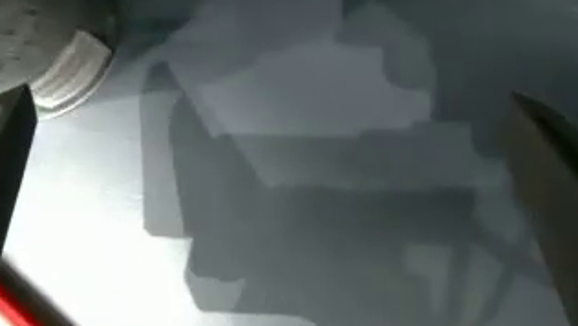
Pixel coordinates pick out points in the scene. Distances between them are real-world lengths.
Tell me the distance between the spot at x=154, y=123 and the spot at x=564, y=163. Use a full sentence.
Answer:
The spot at x=564, y=163 lies at a distance from the spot at x=154, y=123 of about 12.9 centimetres.
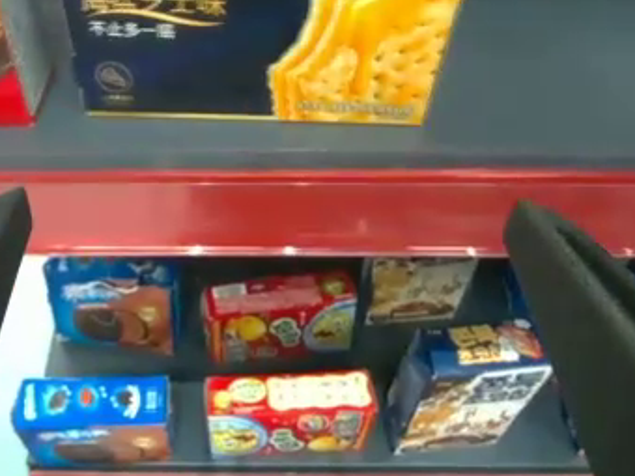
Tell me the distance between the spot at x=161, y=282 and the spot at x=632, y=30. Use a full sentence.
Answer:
The spot at x=632, y=30 lies at a distance from the spot at x=161, y=282 of about 41.8 centimetres.
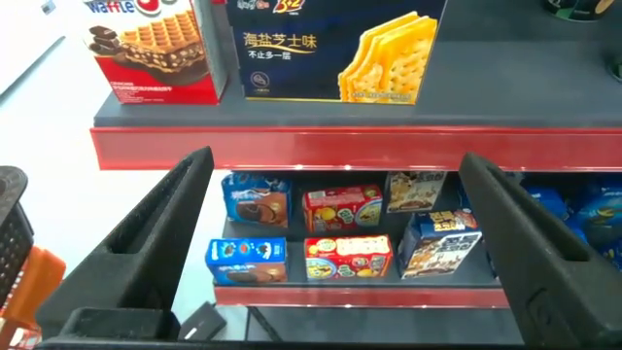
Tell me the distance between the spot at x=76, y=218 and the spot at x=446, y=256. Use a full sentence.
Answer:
The spot at x=446, y=256 lies at a distance from the spot at x=76, y=218 of about 138.5 centimetres.
